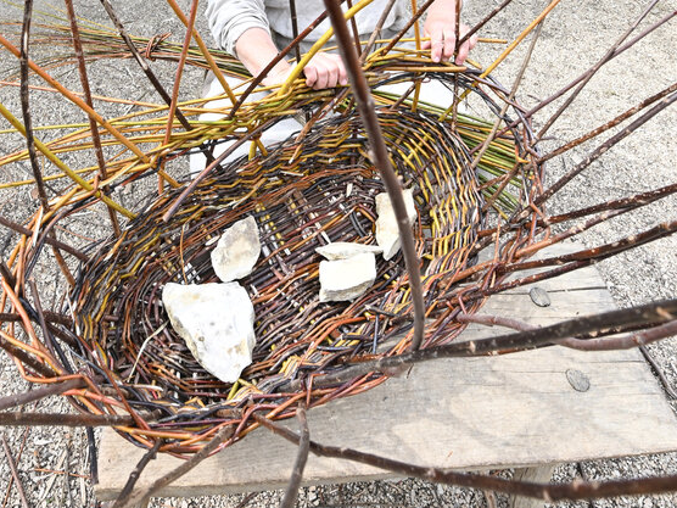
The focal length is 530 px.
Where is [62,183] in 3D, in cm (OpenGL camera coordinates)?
(-75, 19, -141)

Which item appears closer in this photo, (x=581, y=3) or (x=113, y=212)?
(x=113, y=212)

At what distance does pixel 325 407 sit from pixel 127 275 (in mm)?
363

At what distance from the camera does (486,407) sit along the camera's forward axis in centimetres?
71

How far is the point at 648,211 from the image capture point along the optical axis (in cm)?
134

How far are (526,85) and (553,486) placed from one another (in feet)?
5.30

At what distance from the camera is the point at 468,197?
822mm

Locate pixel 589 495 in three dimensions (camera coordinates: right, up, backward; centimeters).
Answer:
(12, -12, -26)

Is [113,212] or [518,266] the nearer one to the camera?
[518,266]

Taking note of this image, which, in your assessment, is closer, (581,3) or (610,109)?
(610,109)

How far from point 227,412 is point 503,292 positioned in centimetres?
47

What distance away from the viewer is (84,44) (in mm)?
1232

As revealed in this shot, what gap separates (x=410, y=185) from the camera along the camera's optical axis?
965 mm

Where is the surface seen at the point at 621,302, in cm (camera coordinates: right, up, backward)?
(64, -11, -120)

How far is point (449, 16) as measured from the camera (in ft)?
3.58

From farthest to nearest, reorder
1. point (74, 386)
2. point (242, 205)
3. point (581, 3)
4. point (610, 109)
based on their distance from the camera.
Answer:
point (581, 3) → point (610, 109) → point (242, 205) → point (74, 386)

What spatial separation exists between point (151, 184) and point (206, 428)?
1013 mm

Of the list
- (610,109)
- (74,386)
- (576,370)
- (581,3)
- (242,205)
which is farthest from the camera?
(581,3)

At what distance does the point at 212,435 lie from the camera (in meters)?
0.55

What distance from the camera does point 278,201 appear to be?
96cm

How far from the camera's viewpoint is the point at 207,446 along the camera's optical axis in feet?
1.59

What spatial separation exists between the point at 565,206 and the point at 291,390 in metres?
1.02

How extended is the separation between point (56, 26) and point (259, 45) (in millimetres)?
639
